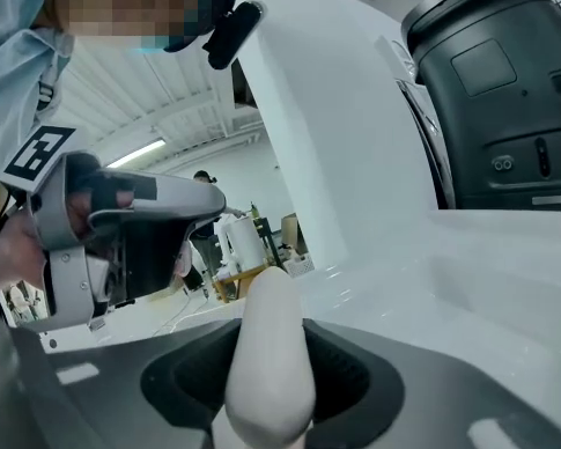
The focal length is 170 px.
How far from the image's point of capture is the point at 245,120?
2.943 metres

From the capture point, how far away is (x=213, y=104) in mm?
2173

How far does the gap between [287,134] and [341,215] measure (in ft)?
0.589

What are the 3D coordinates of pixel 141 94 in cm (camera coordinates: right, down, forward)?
(-171.5, -164.5, 155.2)

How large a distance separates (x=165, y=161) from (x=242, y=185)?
1742mm

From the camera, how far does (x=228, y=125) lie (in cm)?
287.2

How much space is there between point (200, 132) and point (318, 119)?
11.564 feet

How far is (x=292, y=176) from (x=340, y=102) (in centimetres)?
17.1

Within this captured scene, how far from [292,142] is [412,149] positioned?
22.0 cm

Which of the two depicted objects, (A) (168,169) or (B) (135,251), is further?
(A) (168,169)

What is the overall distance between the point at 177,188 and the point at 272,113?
301 millimetres

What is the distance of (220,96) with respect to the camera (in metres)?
2.029

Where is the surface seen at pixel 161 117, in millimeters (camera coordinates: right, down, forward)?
(-1668, -1528, 1985)

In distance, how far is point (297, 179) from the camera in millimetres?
344

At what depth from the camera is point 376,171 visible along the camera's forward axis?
0.811 feet

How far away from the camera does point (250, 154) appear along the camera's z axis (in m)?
3.509

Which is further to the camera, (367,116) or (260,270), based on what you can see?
(260,270)

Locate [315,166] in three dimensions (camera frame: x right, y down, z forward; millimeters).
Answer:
(51, -87, 251)

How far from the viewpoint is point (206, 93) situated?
6.764 feet

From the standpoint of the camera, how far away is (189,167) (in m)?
3.334

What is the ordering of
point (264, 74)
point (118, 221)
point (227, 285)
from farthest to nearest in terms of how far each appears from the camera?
1. point (227, 285)
2. point (264, 74)
3. point (118, 221)

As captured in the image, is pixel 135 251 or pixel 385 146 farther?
pixel 385 146

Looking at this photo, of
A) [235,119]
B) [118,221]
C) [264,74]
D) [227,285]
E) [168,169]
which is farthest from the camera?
[168,169]
